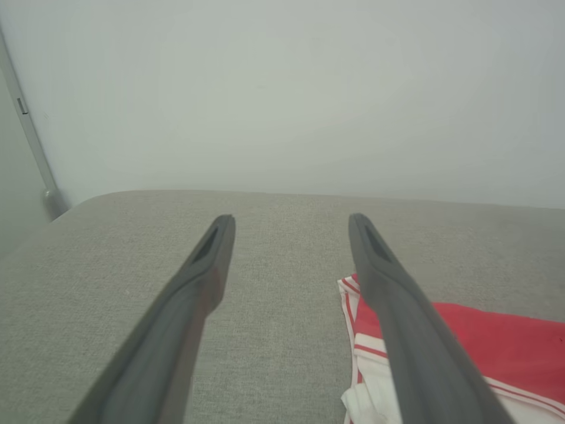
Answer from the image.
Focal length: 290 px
What's the depth to the garment near 516,347?
24.7 cm

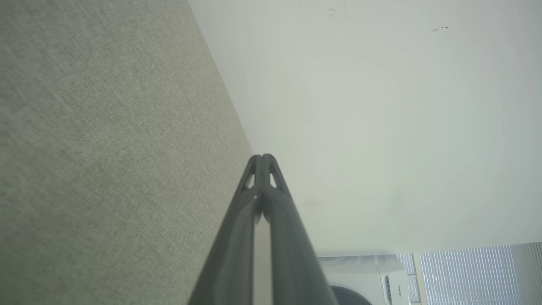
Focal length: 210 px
What's the depth to the surface at 355,52?
54.5 cm

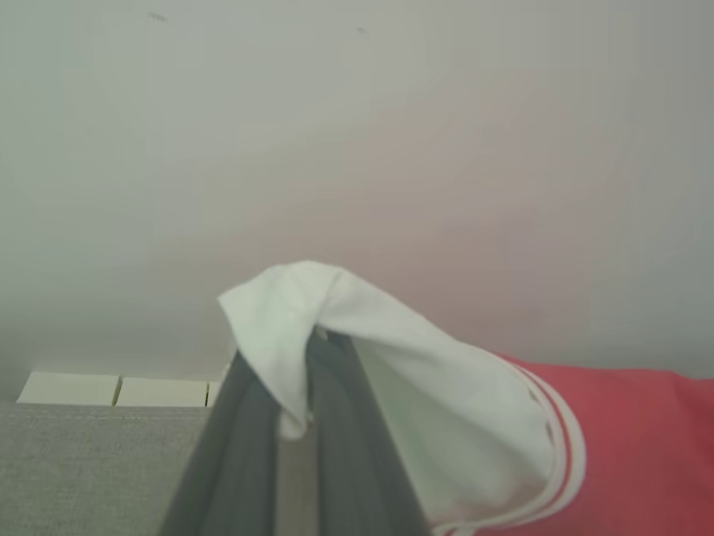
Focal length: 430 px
What's the depth to the pale wall near 106,131?
27.1 cm

